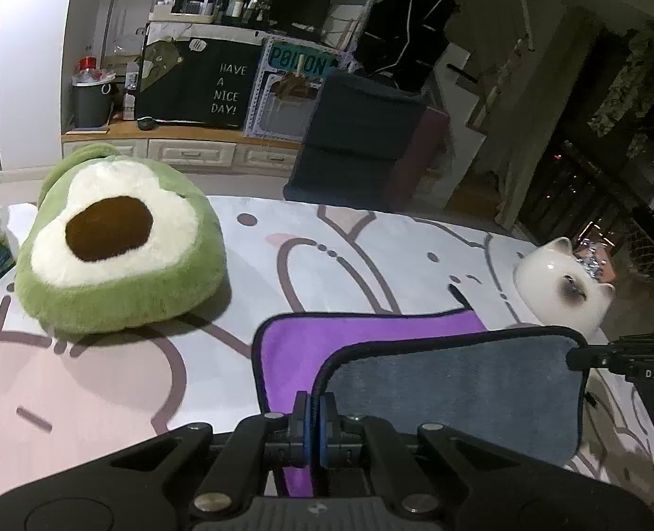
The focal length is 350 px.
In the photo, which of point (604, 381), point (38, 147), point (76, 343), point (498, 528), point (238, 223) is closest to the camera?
point (498, 528)

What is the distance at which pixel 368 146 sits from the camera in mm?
1124

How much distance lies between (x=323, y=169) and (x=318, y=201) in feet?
0.371

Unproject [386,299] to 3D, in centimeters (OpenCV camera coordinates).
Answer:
(6.6, 3.7, 38.5)

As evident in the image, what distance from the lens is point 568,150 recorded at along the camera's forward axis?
2.359 m

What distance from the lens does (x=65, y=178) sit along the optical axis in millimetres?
243

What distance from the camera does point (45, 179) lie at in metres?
0.261

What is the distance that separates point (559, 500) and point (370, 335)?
0.284 meters

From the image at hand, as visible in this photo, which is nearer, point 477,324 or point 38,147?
point 477,324

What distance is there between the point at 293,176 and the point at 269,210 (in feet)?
2.417

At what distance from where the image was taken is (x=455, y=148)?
2.246 metres

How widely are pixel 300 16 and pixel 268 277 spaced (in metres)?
2.066

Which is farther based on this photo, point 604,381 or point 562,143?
point 562,143

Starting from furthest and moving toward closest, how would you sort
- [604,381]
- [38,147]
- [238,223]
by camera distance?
[38,147]
[604,381]
[238,223]

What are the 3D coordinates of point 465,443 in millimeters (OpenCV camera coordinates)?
(38, 46, 80)

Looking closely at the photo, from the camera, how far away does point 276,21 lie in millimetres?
1694

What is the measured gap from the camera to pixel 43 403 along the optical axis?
0.178 metres

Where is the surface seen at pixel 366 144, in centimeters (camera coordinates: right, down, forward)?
(12.9, -40.4, 111.7)

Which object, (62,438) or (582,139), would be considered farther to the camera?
(582,139)

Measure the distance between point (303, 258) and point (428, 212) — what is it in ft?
7.309

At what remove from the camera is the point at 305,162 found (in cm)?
109.9

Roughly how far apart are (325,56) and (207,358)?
1827 millimetres

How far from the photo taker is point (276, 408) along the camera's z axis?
0.789 feet
